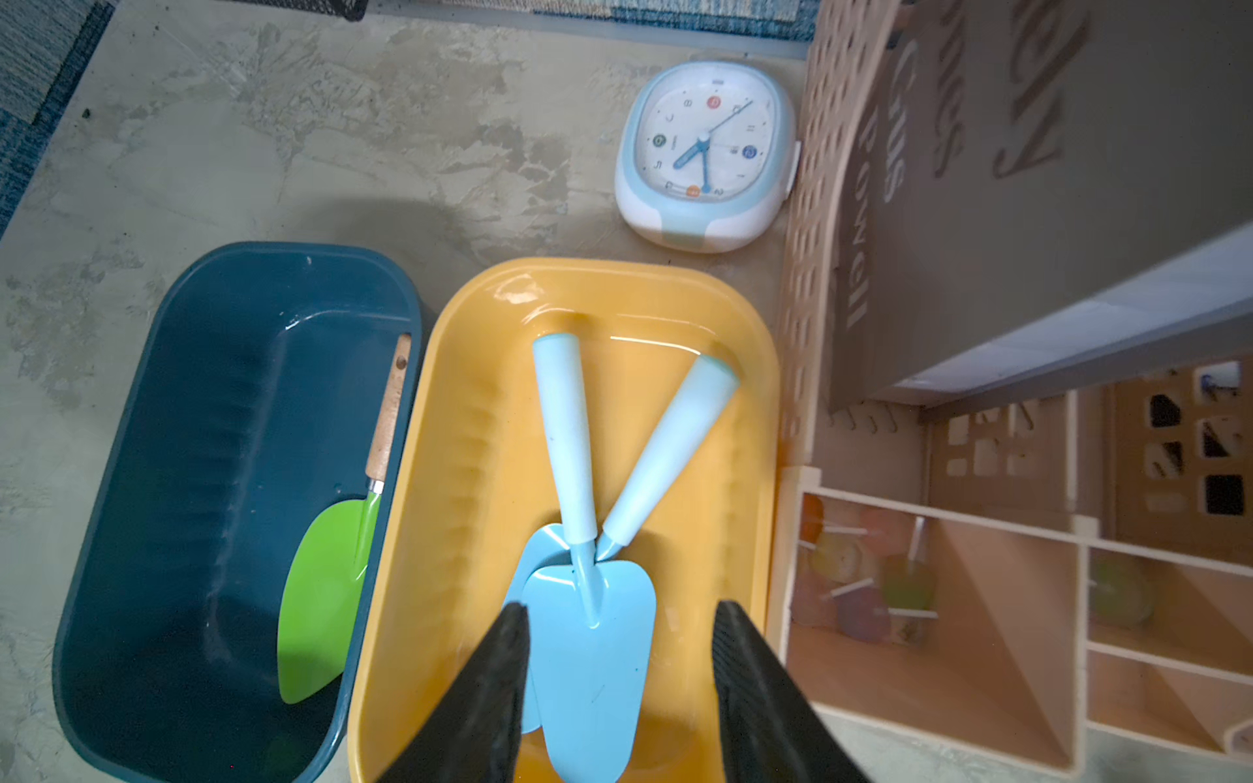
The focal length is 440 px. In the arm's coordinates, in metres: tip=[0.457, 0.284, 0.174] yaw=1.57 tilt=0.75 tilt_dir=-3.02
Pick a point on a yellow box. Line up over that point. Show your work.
Yellow box: at (476, 496)
Going straight down, the gripper lands at: (650, 574)
Error right in the picture ≈ -0.101 m
Error up in the picture ≈ 0.036 m
Picture right, in the arm's axes = (cos(yaw), sin(yaw)) = (cos(1.57), sin(1.57)) = (0.001, 1.000)
Picture up, in the arm's axes = (-sin(yaw), cos(yaw)) = (-1.000, 0.001)
Move = error right × picture right + error up × picture up = -0.101 × (0.001, 1.000) + 0.036 × (-1.000, 0.001) = (-0.036, -0.101) m
Goal = tip + move = (0.457, 0.284) + (-0.036, -0.101) = (0.421, 0.183) m
Length of the move = √((-0.036)² + (-0.101)²) = 0.107 m
Lined up to begin with (within 0.02 m)? 0.107 ≥ 0.02, so no
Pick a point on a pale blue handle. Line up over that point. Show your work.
Pale blue handle: at (711, 382)
Going straight down, the gripper lands at: (650, 574)
Error right in the picture ≈ 0.032 m
Error up in the picture ≈ 0.087 m
Picture right, in the arm's axes = (cos(yaw), sin(yaw)) = (cos(1.57), sin(1.57)) = (0.001, 1.000)
Picture up, in the arm's axes = (-sin(yaw), cos(yaw)) = (-1.000, 0.001)
Move = error right × picture right + error up × picture up = 0.032 × (0.001, 1.000) + 0.087 × (-1.000, 0.001) = (-0.087, 0.032) m
Goal = tip + move = (0.457, 0.284) + (-0.087, 0.032) = (0.370, 0.316) m
Length of the move = √((-0.087)² + 0.032²) = 0.093 m
Lined up to begin with (within 0.02 m)? 0.093 ≥ 0.02, so no
